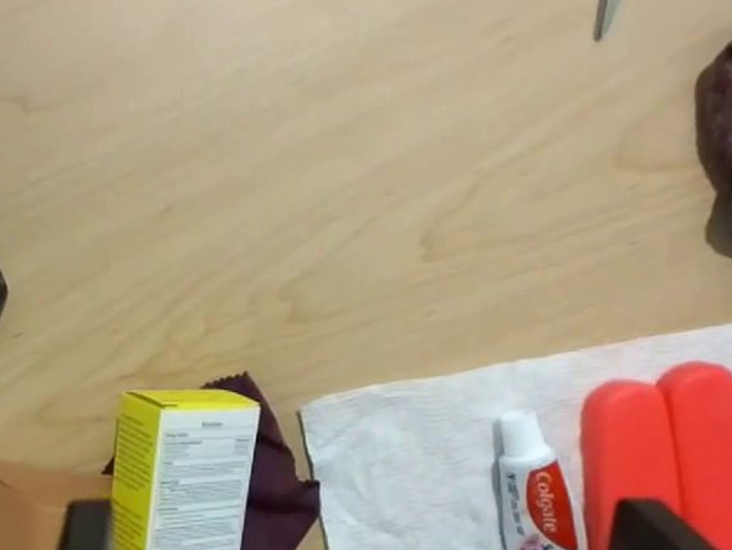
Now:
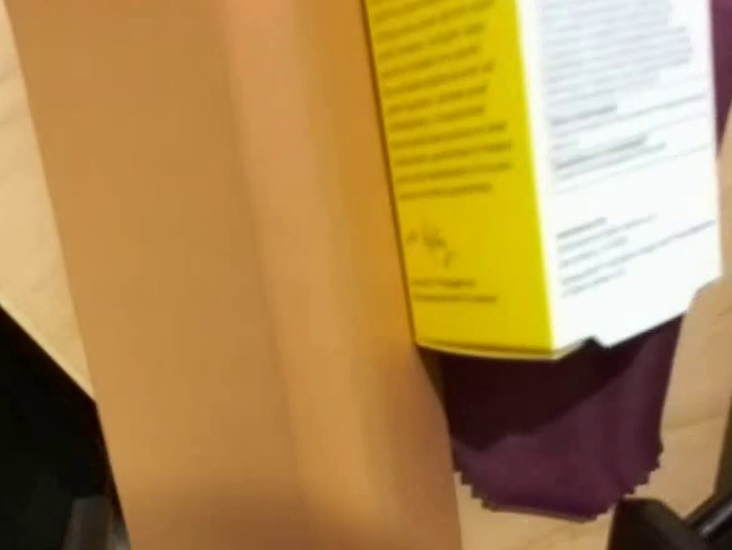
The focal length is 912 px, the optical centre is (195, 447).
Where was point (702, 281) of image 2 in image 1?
out of view
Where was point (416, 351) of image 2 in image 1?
out of view
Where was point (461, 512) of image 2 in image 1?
out of view
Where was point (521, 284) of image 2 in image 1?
out of view
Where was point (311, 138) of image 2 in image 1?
out of view
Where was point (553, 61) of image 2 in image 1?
out of view
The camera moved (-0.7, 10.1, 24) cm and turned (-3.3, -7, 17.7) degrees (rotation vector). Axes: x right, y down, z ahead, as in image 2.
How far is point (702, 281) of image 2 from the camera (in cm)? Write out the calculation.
Same point in image 1: out of view, so can't triangulate
Depth ≈ 16.1 cm
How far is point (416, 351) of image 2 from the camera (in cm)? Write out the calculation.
Same point in image 1: out of view, so can't triangulate
Depth ≈ 17.6 cm
